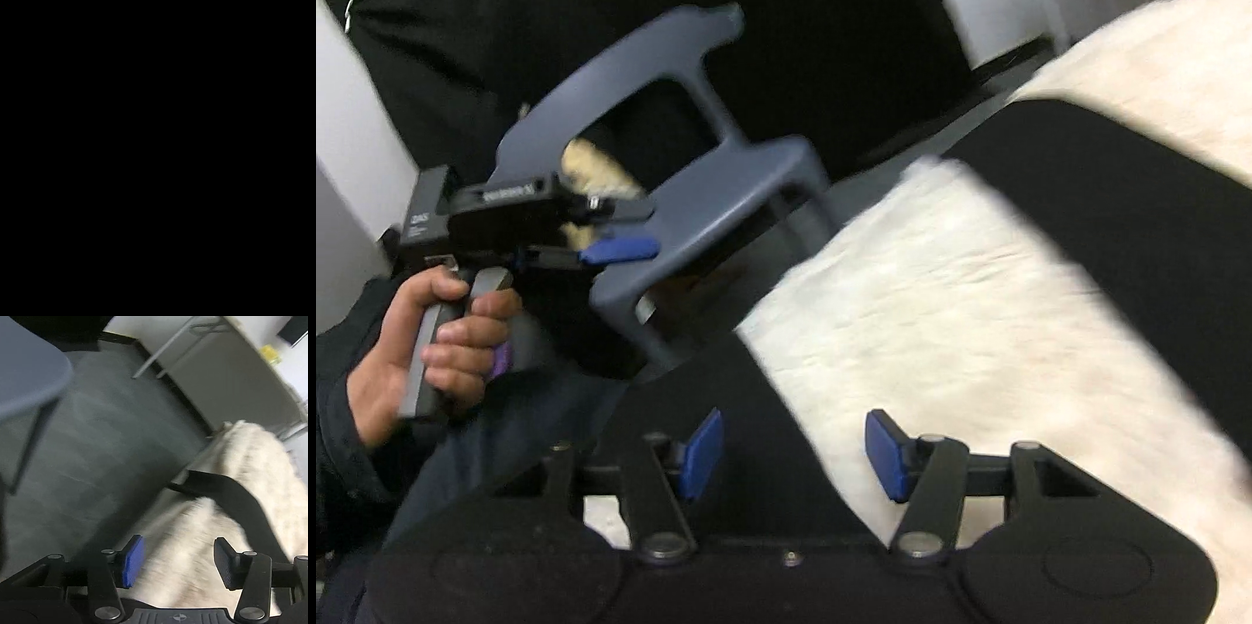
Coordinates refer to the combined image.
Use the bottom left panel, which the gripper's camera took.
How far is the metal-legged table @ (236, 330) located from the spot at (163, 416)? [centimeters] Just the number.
70.6

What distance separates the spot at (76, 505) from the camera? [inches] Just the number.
30.6

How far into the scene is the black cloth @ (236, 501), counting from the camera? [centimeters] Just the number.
38.8

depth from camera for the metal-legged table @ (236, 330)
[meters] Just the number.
1.157

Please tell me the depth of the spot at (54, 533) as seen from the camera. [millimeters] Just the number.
665

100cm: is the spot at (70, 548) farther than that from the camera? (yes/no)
No

